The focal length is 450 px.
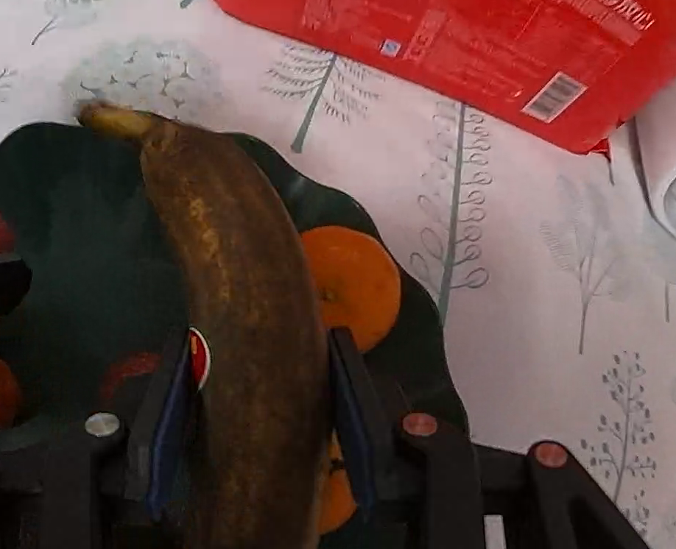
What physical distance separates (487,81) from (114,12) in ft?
0.741

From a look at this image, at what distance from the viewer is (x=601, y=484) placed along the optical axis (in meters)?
0.189

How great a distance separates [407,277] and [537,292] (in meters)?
0.095

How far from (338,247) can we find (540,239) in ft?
0.474

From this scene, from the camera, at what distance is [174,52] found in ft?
0.688

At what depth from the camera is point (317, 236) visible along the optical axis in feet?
0.475

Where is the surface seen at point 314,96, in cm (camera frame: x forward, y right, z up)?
(22.3, -1.1, 9.3)

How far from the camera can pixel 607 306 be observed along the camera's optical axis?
23.1cm

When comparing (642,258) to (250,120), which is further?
(642,258)

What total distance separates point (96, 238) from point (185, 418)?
3.77 inches

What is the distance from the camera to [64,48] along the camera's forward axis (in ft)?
0.626

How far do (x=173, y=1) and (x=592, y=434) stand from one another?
0.344 m

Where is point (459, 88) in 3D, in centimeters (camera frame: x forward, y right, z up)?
(24.3, 7.5, 10.6)

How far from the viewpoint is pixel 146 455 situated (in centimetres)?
7.2

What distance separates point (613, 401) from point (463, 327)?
11.0 cm

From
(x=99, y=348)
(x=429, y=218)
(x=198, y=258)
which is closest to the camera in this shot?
(x=198, y=258)

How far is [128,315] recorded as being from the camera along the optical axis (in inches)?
5.88

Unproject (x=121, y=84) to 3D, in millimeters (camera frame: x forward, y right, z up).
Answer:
(192, -107, 95)

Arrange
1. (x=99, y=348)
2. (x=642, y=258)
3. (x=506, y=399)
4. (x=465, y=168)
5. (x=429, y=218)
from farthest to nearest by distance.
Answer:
(x=642, y=258) > (x=465, y=168) > (x=429, y=218) > (x=506, y=399) > (x=99, y=348)

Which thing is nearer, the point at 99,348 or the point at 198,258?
the point at 198,258

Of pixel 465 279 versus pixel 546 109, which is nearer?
pixel 465 279

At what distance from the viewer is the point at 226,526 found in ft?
0.273

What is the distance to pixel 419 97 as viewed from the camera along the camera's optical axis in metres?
0.247
